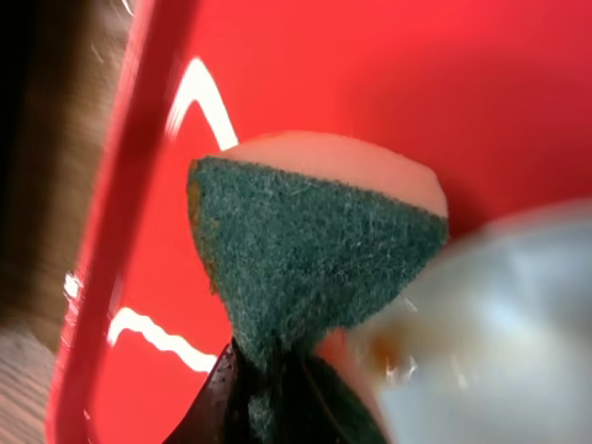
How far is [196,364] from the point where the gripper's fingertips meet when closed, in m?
0.076

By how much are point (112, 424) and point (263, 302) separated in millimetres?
142

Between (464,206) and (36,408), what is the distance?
0.212 meters

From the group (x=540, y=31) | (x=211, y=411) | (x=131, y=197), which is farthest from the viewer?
(x=131, y=197)

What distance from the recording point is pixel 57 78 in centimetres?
15.7

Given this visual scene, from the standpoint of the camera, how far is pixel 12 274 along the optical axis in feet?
0.577

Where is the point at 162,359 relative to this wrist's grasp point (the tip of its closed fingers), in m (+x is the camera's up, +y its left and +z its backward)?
(-0.023, 0.047, -0.067)

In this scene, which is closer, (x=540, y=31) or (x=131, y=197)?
(x=540, y=31)

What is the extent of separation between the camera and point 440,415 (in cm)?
14.2

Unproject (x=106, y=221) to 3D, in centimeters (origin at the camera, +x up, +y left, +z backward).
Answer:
(0.0, 7.2, -14.6)

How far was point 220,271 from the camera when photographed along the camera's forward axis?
0.081 metres

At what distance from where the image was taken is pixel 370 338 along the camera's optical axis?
0.470 ft

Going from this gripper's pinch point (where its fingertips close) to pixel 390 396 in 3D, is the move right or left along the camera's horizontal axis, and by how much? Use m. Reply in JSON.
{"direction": "right", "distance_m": 0.042}

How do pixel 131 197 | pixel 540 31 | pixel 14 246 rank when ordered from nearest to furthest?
pixel 540 31, pixel 131 197, pixel 14 246

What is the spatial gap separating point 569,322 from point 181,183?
0.450 ft

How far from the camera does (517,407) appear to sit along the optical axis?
137mm

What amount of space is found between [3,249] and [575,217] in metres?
0.226

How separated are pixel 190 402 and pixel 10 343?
0.098 meters

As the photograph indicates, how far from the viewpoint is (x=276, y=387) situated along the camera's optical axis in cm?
7.1

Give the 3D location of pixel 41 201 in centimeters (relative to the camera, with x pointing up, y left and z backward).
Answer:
(0.9, 11.2, -16.7)

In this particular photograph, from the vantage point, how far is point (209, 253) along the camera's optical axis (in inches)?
3.25

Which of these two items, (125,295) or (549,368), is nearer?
(549,368)

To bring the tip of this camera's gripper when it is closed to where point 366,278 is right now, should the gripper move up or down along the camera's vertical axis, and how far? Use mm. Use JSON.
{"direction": "up", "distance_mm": 22}

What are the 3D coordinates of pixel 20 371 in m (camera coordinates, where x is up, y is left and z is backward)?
(-0.073, 0.135, -0.183)

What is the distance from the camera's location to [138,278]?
0.159m

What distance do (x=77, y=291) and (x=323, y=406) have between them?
123mm
